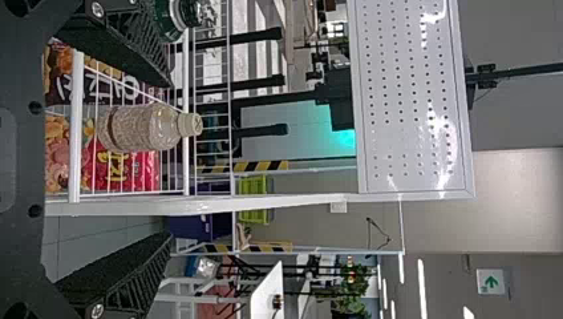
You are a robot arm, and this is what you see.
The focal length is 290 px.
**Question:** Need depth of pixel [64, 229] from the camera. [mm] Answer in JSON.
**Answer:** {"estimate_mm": 1248}

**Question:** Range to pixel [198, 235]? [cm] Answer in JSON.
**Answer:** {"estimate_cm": 174.9}

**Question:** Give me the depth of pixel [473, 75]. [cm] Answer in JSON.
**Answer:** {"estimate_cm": 127.1}

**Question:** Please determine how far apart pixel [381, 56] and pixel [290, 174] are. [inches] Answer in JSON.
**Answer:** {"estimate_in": 68.3}

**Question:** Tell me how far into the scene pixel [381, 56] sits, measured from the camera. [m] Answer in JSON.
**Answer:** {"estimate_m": 0.529}

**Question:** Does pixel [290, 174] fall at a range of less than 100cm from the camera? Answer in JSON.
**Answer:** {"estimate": false}

